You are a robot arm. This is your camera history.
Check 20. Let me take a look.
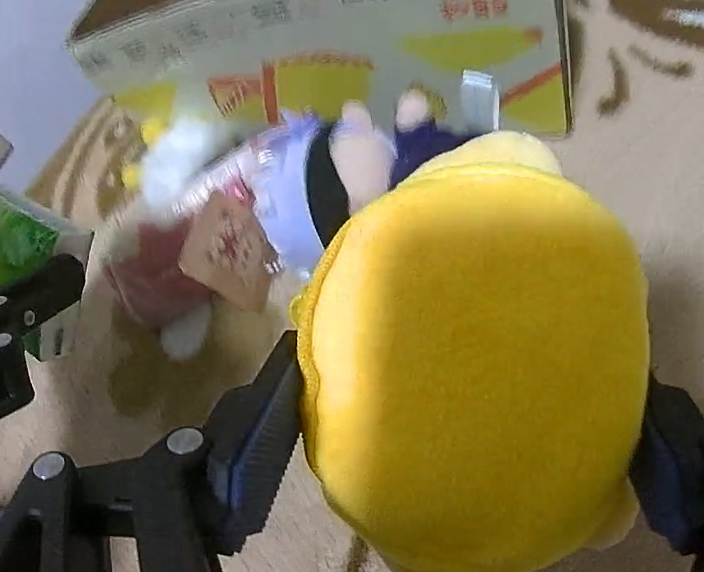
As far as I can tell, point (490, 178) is 10 centimetres from the camera.
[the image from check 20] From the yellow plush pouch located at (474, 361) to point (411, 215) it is 3 centimetres.
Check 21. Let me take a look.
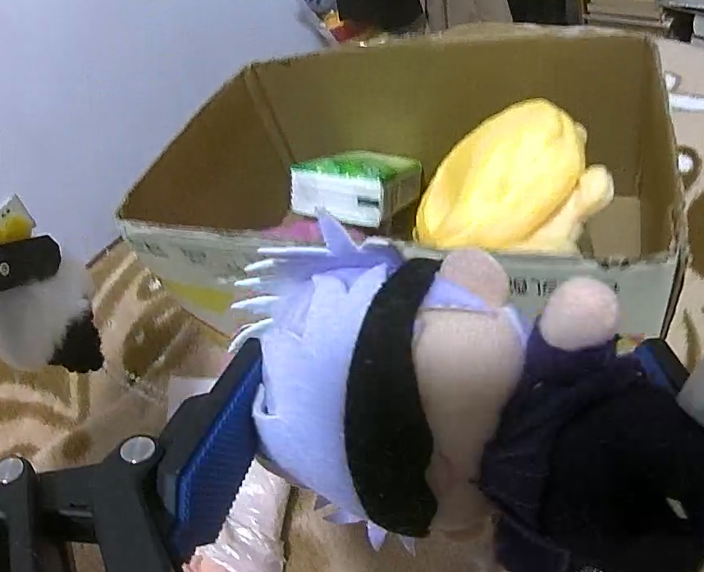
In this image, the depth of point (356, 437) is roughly 9 centimetres.
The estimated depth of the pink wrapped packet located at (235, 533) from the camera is 20 centimetres.
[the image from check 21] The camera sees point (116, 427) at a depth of 29 centimetres.
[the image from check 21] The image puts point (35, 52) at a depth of 83 centimetres.
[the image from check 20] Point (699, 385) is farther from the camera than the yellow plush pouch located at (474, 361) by 6 centimetres.
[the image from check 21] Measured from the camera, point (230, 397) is 10 centimetres away.
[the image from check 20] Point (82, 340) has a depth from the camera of 27 centimetres.
